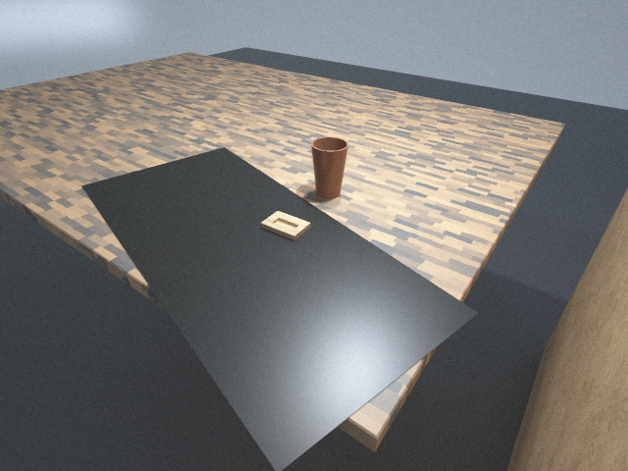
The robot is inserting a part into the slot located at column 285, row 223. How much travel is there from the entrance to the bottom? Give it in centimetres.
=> 0.6
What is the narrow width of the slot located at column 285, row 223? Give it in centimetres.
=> 1.9
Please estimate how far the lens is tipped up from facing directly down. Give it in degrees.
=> 55
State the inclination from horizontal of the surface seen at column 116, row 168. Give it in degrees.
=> 0
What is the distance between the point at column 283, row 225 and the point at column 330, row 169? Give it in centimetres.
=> 13.8
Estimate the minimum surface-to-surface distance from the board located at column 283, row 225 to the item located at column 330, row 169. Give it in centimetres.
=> 9.6
